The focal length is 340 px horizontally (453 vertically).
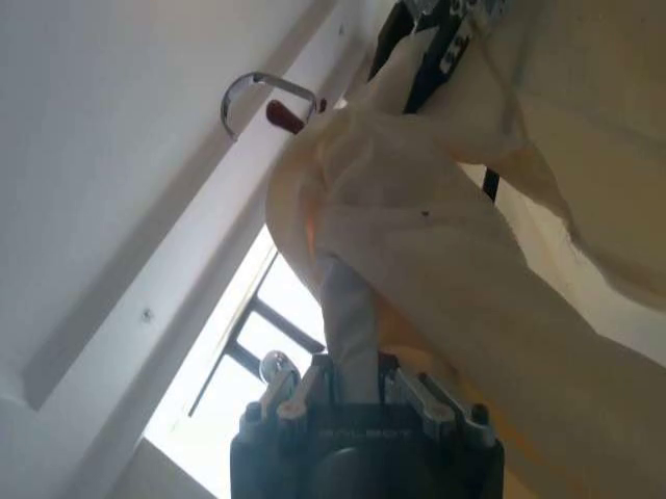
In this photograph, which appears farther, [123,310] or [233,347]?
[233,347]

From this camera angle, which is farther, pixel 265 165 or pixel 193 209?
pixel 265 165

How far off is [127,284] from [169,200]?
56.4 centimetres

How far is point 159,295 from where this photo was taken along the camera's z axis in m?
2.789

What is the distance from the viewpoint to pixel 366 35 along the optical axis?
16.900 ft

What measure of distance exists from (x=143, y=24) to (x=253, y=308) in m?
3.366

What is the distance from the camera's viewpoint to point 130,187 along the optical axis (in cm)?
222.7

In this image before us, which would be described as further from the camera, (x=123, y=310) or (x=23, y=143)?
(x=123, y=310)

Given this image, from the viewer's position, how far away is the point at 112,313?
2325 millimetres

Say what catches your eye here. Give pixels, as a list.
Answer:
- clothes [438, 239]

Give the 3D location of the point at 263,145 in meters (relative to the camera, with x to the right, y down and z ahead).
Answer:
(-0.798, -0.882, 3.674)

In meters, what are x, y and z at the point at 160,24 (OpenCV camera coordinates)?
(-1.054, -1.025, 2.005)

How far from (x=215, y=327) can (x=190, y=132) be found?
167.1cm

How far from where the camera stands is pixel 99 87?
5.842ft

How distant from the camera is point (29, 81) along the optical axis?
1471 mm

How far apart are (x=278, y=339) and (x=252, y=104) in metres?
2.397

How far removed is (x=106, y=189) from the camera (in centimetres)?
204.6

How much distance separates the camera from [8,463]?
6.458ft
